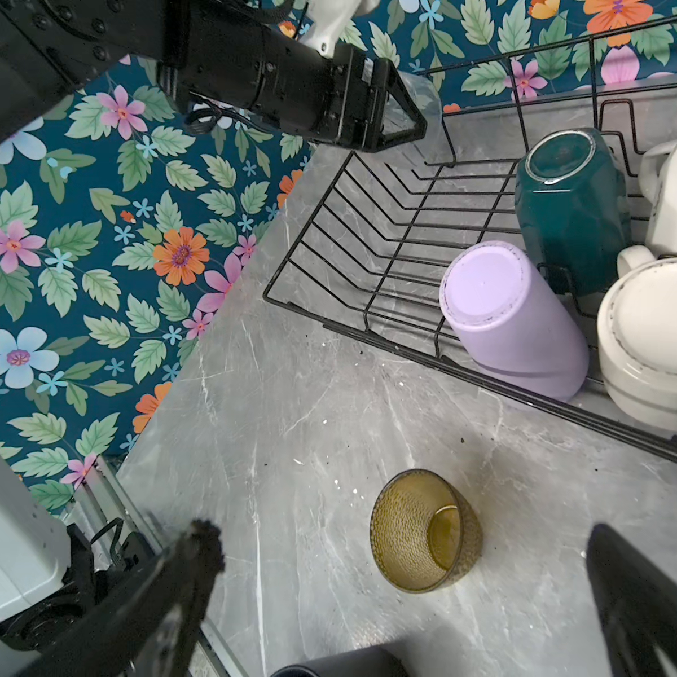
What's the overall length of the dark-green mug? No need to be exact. About 12 cm.
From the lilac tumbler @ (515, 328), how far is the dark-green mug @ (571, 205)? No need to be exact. About 10 cm.
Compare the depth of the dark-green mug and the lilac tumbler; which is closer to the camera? The lilac tumbler.
